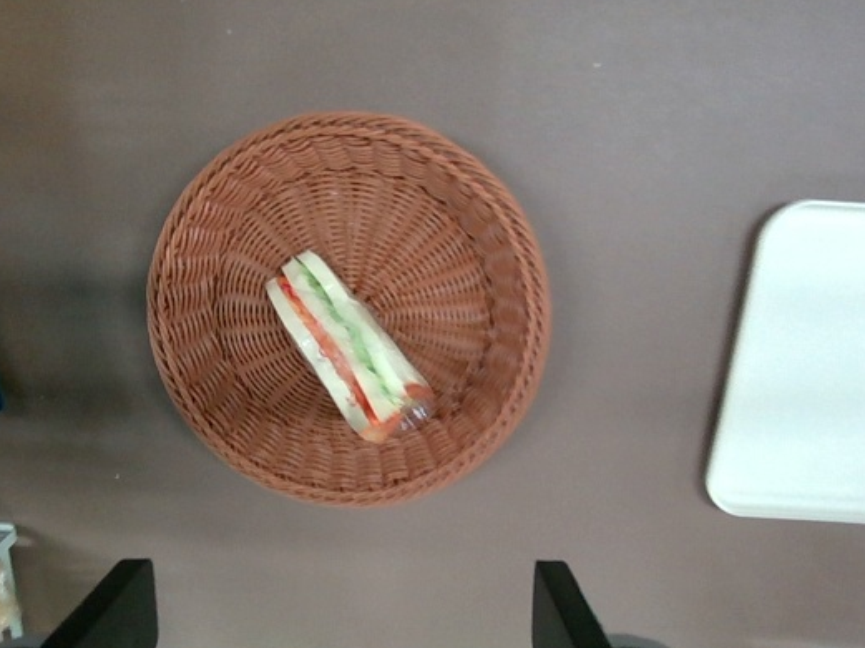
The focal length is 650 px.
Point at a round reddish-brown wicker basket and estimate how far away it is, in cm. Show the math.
Pixel: (219, 205)
Edges: (148, 309), (550, 309)
Size in pixels = 550 − 148 = 402 px
Physical size ≈ 29.1 cm
Distance = focal length × physical size ÷ size in pixels = 650 × 29.1 ÷ 402 = 47.1 cm
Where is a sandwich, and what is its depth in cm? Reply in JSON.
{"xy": [349, 348], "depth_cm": 43.3}
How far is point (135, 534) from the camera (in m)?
0.587
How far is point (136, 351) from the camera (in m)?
0.536
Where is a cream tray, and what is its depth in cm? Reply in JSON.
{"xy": [834, 363], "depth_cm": 52.1}
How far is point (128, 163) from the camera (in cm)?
49.2
